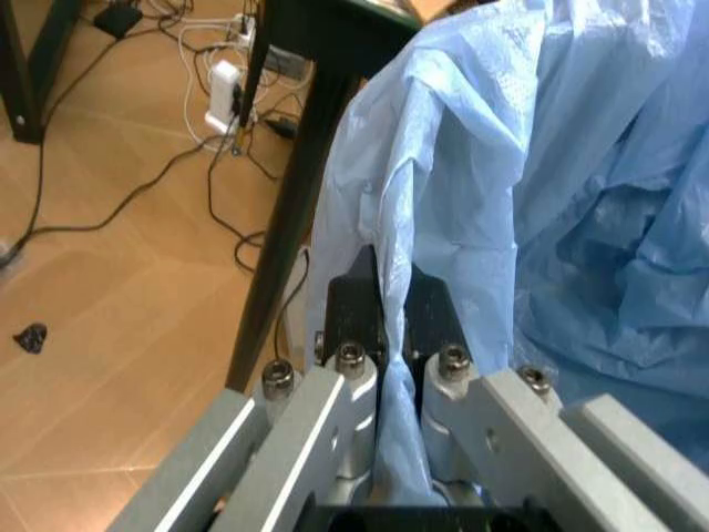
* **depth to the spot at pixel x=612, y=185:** 0.16 m
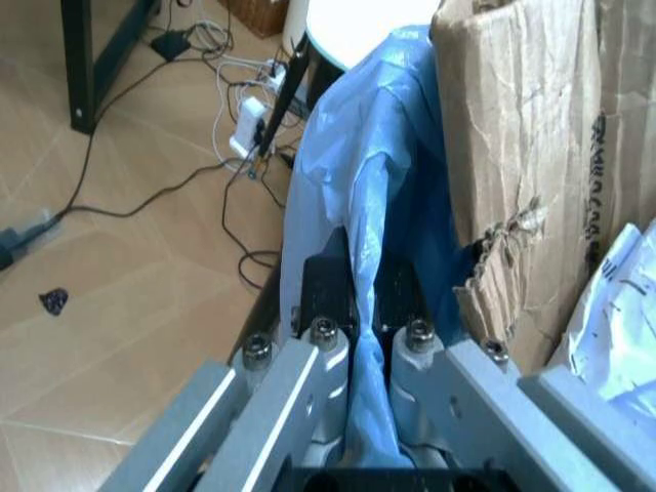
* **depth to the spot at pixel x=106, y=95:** 1.12 m
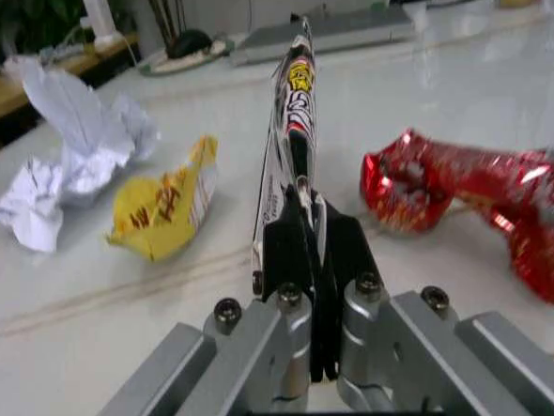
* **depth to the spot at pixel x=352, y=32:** 0.48 m
